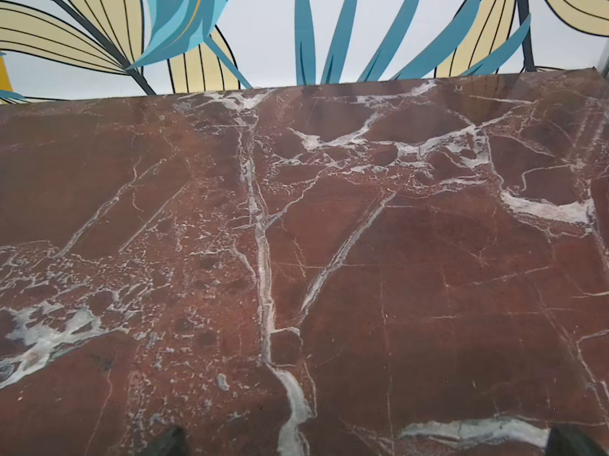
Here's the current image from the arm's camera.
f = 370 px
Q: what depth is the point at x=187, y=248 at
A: Around 27.3cm.
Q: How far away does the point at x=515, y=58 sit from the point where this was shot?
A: Around 38.6cm.
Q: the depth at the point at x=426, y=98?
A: It's about 35.6cm away.
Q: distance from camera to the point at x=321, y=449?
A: Looks like 17.4cm.
